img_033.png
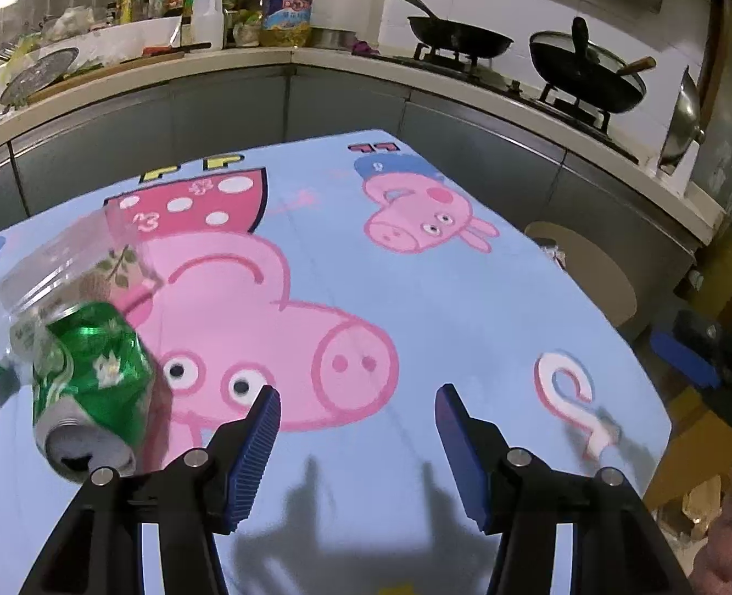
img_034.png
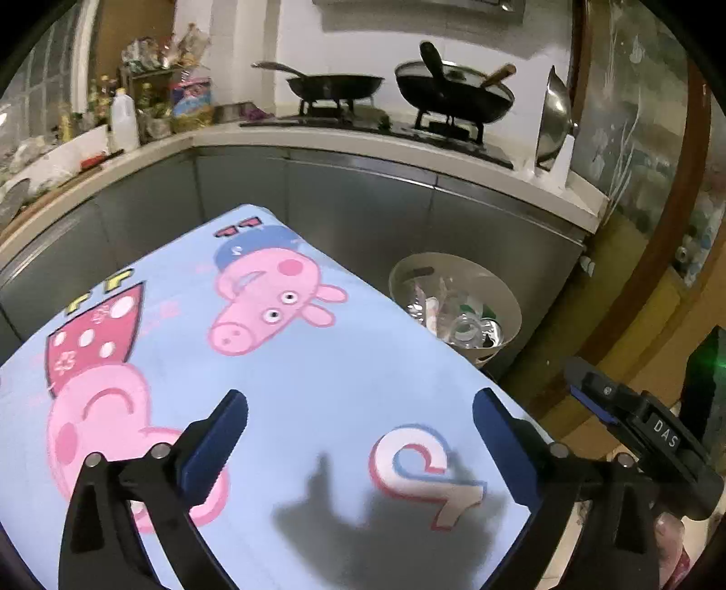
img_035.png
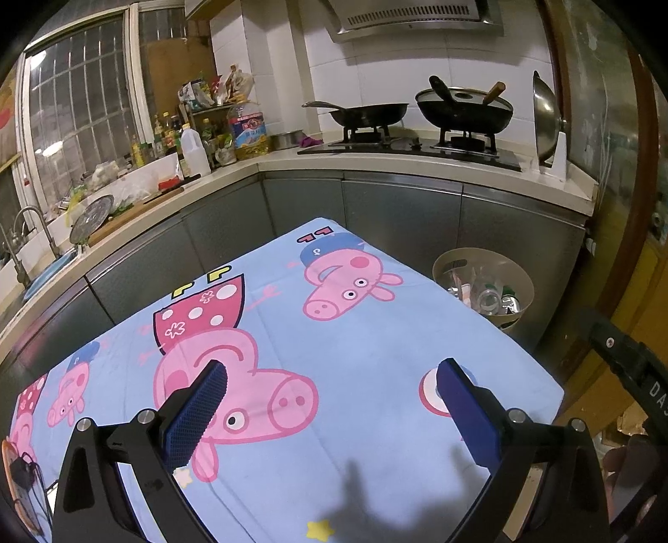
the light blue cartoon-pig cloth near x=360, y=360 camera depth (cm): 30.7
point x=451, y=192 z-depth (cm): 61.4
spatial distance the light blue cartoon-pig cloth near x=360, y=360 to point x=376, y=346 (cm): 3.0
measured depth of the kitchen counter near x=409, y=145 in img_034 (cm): 49.0
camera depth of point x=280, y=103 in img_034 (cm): 97.7
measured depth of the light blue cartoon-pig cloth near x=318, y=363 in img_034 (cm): 26.6
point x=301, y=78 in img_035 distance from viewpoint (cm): 106.6
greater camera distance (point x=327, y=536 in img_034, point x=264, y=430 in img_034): point x=264, y=430 in img_034
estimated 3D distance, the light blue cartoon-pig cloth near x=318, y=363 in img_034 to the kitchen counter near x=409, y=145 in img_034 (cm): 47.0
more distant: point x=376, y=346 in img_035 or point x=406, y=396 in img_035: point x=376, y=346 in img_035
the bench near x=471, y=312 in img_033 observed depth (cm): 27.9
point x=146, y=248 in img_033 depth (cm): 26.0
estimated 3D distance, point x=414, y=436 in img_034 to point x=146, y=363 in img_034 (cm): 28.3
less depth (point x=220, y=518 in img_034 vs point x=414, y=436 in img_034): point x=220, y=518 in img_034
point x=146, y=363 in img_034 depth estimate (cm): 23.2
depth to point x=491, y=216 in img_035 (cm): 57.5
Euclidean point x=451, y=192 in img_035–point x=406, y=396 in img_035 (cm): 55.1
